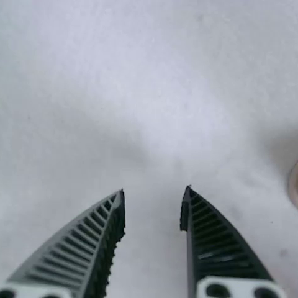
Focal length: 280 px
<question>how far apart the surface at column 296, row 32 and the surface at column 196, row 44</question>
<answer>~2.3 in</answer>
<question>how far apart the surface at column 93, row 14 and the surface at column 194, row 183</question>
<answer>~4.6 in</answer>
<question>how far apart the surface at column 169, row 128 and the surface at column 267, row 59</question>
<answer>~2.7 in</answer>
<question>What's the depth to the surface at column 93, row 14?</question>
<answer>~6.5 in</answer>
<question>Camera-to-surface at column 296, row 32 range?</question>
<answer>~6.5 in</answer>
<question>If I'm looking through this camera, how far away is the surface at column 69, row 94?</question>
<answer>~6.6 in</answer>
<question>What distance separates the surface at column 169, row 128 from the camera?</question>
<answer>~6.5 in</answer>
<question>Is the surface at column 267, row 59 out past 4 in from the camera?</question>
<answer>yes</answer>
